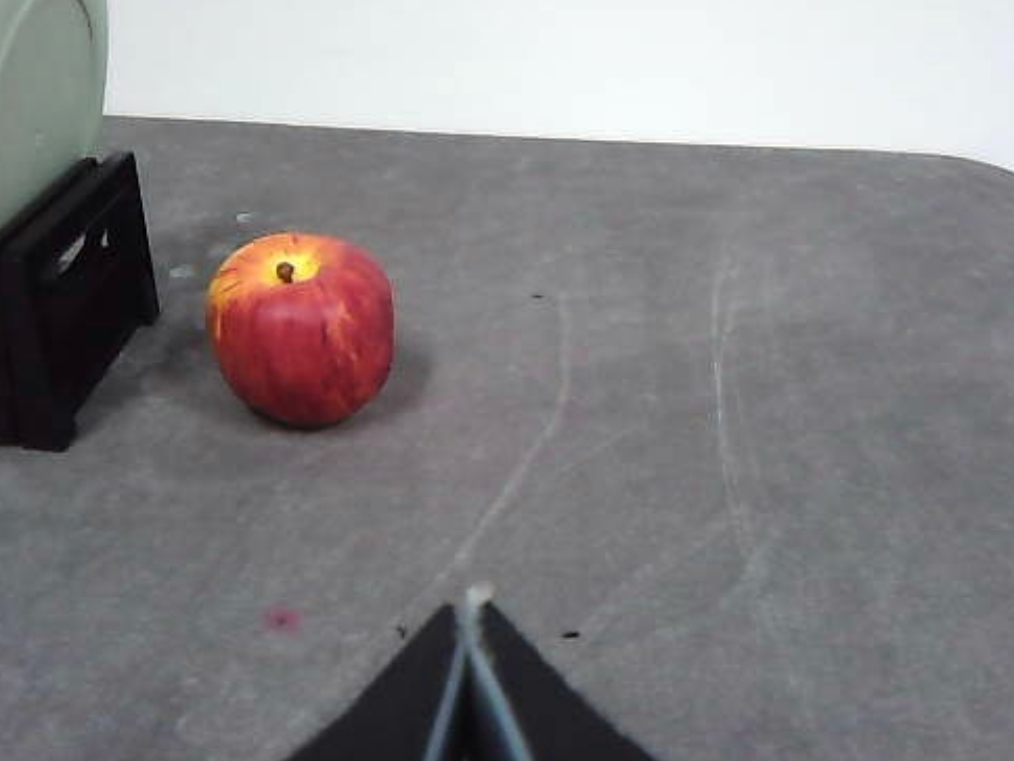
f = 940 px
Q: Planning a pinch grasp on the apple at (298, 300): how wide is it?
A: About 6.8 cm, judging by the image.
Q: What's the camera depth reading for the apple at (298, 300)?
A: That's 34.2 cm.
